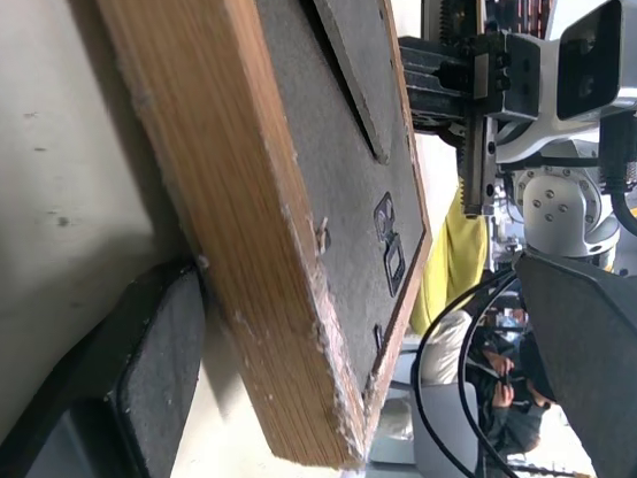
Checking: how far is the surface at column 620, row 14 from the surface at column 629, row 413? Report lengths in m. No need to be exact. -> 0.16 m
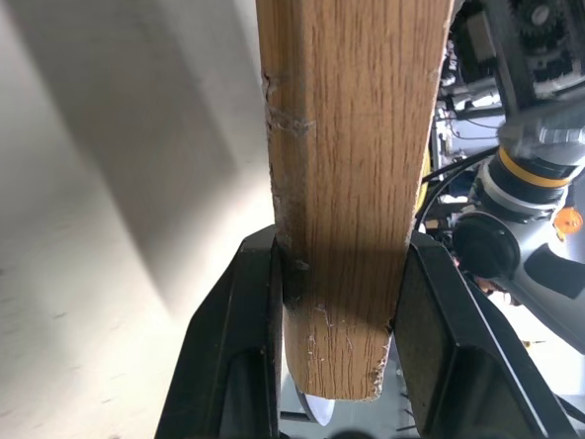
Checking: how far is the surface at column 131, row 242 from the surface at column 184, row 25? Report lengths in m. No need to be exact. -> 0.09 m
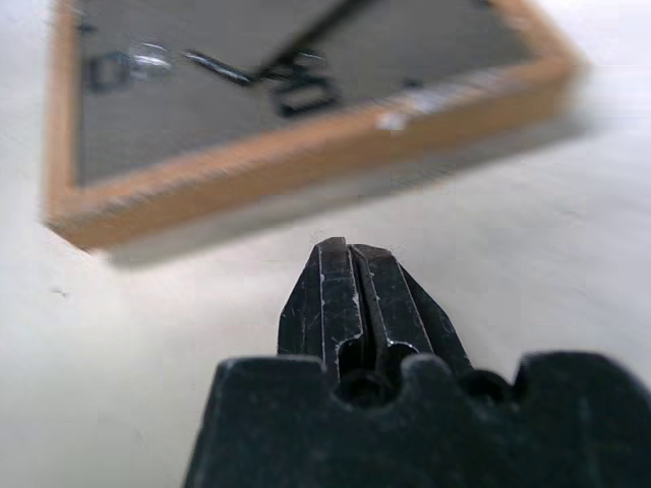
Checking: how far is the surface at column 442, row 164 from the surface at column 237, row 304? Report lengths in m. No need to be exact. -> 0.08 m
